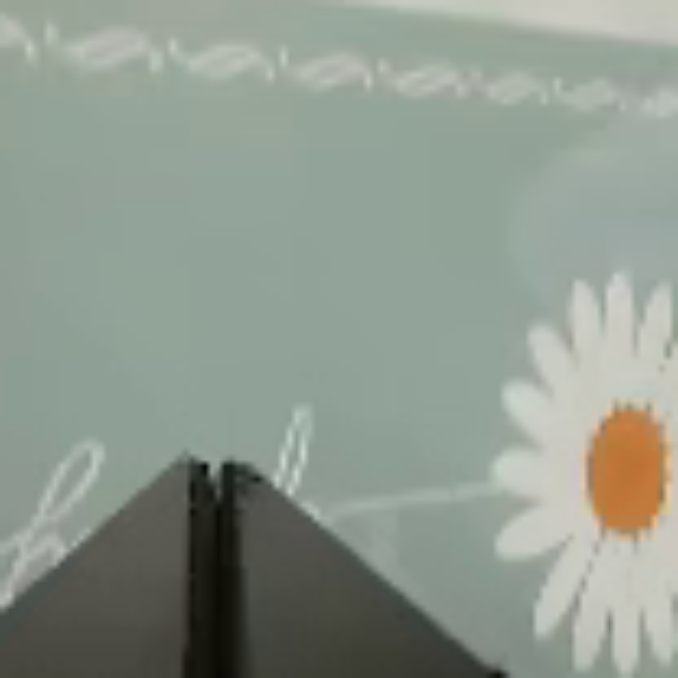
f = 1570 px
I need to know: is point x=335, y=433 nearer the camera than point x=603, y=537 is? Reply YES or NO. YES
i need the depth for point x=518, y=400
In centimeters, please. 46.8 centimeters
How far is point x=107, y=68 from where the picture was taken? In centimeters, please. 37.4 centimeters
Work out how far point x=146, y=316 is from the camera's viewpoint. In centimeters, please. 38.2 centimeters
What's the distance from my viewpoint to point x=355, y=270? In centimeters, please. 42.6 centimeters
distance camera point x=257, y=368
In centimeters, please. 40.4 centimeters
